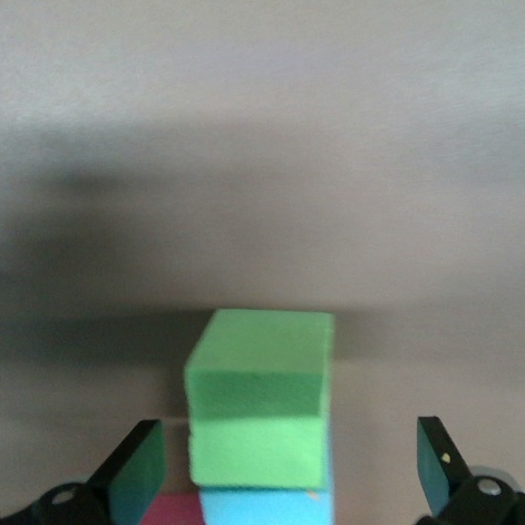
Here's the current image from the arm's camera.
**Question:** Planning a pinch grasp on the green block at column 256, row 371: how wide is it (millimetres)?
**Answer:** 56 millimetres

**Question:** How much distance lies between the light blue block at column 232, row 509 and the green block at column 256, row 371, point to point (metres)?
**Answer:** 0.071 metres

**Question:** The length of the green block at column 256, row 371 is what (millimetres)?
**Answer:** 83 millimetres

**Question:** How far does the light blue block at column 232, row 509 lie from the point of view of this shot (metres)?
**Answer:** 0.188 metres

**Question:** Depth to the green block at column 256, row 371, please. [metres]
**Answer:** 0.167 metres

